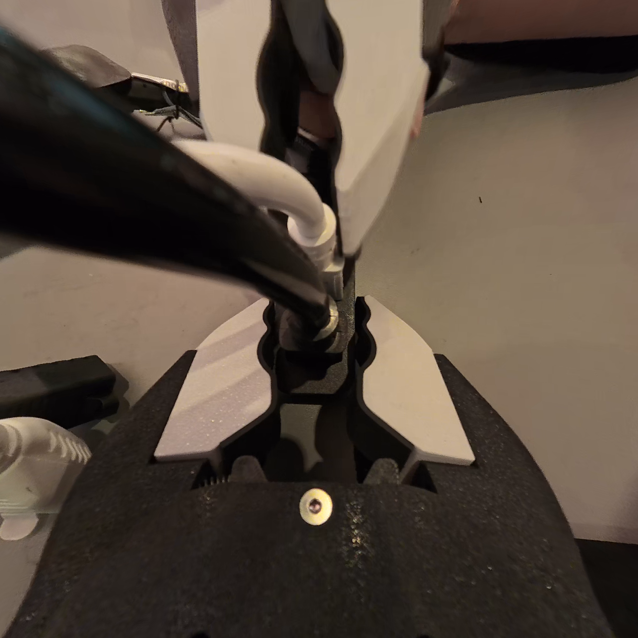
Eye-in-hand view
- What depth would a depth sensor at the camera report for the spot at pixel (534, 44)? [cm] Number only.
= 19.8
- how far away is the spot at pixel (553, 354) from the camera in this shot
[cm] Number only.
= 14.9
- Give me the depth of the spot at pixel (189, 461). [cm] Number only.
= 6.1
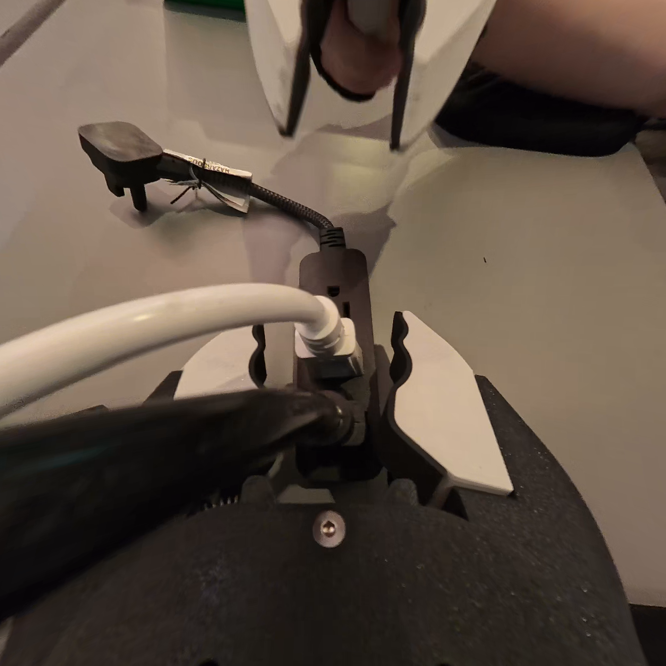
- What depth would a depth sensor at the camera report for the spot at pixel (425, 396)? [cm] Number only.
= 8.2
- how far away is the spot at pixel (534, 104) from the camera in this shot
[cm] Number only.
= 24.2
- Give me the depth of the spot at pixel (349, 450). [cm] Number only.
= 12.5
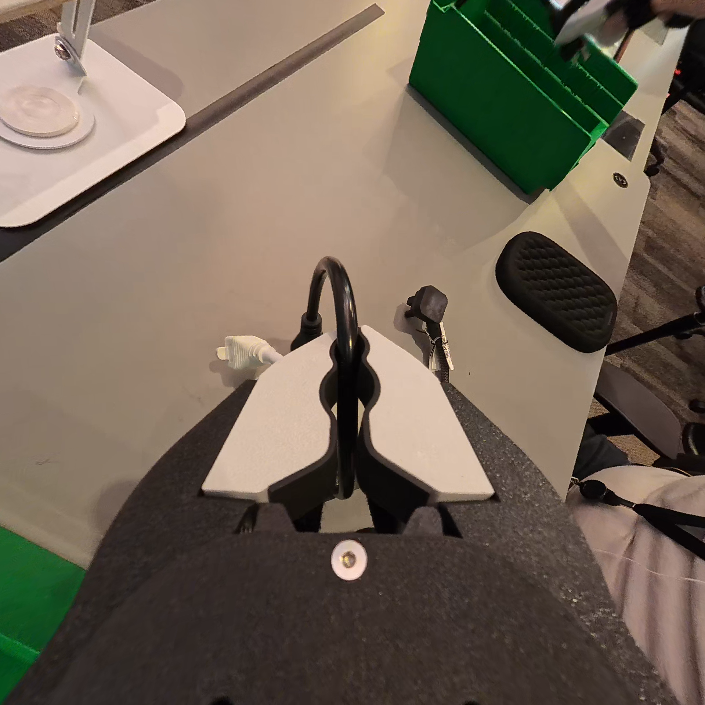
- What depth would a depth sensor at the camera report for the spot at pixel (238, 394)? [cm] Number only.
= 8.9
- how far away is the spot at pixel (666, 258) from the camera in this shot
[cm] Number only.
= 174.9
- Give me the depth of the spot at pixel (556, 326). [cm] Number only.
= 38.7
